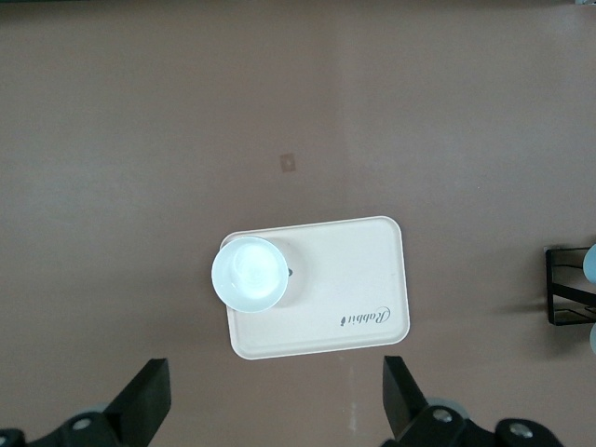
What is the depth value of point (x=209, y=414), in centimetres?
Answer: Around 62.5cm.
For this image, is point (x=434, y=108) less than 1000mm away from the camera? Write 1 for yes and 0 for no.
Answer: 1
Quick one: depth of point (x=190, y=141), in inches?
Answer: I'd say 23.8in.
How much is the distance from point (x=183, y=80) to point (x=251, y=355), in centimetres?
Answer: I get 47.8cm.
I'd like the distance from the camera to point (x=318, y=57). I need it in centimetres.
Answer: Point (x=318, y=57) sits about 59.7cm away.
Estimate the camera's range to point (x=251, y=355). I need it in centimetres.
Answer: Around 61.8cm.
